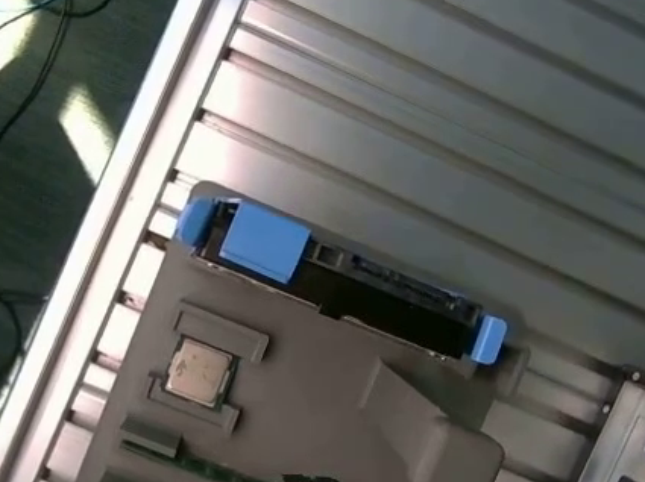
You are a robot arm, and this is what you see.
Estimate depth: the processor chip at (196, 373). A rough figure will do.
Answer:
around 34 centimetres
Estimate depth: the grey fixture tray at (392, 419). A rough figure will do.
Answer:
around 29 centimetres
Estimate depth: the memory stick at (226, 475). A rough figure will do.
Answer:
around 34 centimetres
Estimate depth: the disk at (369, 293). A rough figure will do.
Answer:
around 21 centimetres
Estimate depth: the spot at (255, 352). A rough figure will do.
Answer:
around 34 centimetres
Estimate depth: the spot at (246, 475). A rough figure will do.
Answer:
around 35 centimetres
